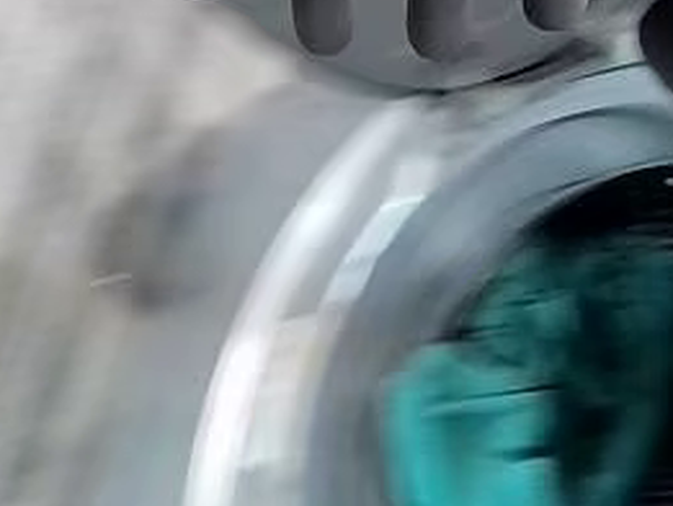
Comparing the spot at pixel 45,125 with the spot at pixel 346,215, the object at greater depth is the spot at pixel 45,125.
The direct distance between the spot at pixel 45,125 and the spot at pixel 243,396 works out to 30.4 cm.
The range from the camera to the spot at pixel 11,194 is 62.7 cm.
The depth offset of the spot at pixel 76,352 relative to the spot at pixel 470,210 is 20.8 cm.
The distance between the lens and the spot at pixel 498,197 is 42.2 cm.
